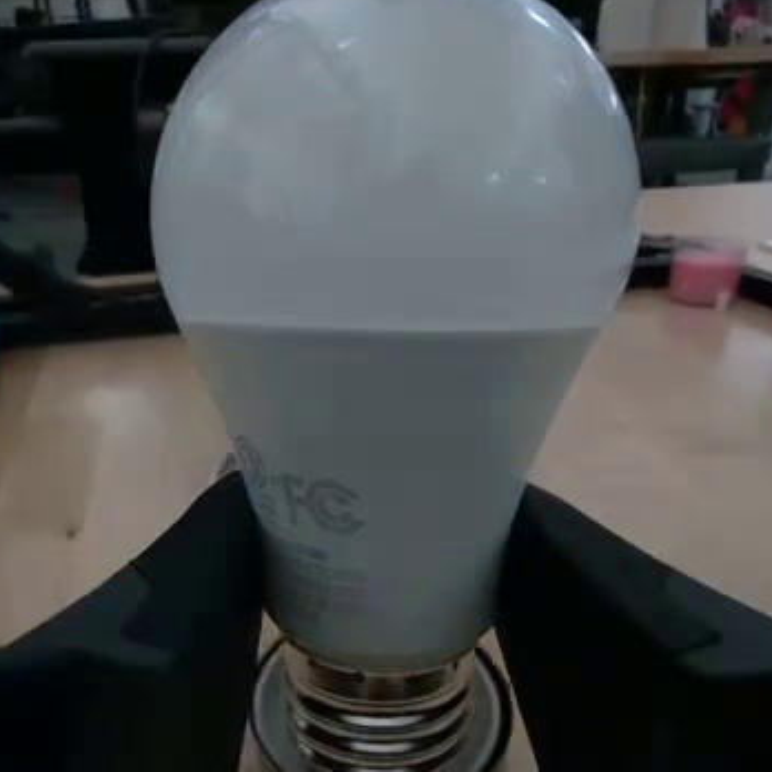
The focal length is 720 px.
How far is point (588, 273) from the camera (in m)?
0.069
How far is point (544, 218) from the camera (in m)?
0.065
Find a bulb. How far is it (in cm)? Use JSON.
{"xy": [398, 163], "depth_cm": 6.3}
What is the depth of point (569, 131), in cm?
6.6
